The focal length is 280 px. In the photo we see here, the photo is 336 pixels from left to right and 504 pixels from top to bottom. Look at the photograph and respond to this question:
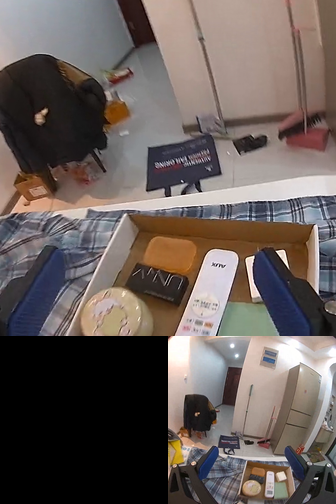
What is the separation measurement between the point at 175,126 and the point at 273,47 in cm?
91.7

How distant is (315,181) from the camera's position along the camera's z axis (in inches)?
14.50

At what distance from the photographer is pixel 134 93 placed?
2718 millimetres

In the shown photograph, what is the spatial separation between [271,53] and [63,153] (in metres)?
1.284

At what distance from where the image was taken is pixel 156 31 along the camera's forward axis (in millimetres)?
1454

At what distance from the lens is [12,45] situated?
1.889 metres

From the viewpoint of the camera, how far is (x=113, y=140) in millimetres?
2124

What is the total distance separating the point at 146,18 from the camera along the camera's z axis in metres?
3.761

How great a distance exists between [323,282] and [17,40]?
2543mm

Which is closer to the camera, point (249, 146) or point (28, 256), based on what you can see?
point (28, 256)

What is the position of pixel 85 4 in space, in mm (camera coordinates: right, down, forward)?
(-1006, -2049, 2923)

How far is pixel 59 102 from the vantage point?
133.0cm

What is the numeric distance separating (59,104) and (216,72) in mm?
892

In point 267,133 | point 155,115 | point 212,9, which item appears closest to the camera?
point 212,9

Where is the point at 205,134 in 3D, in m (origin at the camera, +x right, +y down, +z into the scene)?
(0.246, -0.222, 1.803)

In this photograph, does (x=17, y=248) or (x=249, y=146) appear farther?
(x=249, y=146)

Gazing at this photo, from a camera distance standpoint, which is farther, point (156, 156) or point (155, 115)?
point (155, 115)

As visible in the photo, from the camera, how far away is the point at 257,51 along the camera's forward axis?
1394 mm

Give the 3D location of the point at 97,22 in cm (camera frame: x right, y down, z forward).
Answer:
(-89.9, -189.8, 319.0)

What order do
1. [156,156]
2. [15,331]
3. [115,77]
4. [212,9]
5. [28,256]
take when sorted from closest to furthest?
[15,331]
[28,256]
[212,9]
[156,156]
[115,77]

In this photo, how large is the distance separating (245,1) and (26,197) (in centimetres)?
188.7

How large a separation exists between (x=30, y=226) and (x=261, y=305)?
39.4 centimetres

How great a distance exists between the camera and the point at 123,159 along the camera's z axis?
1.887 metres
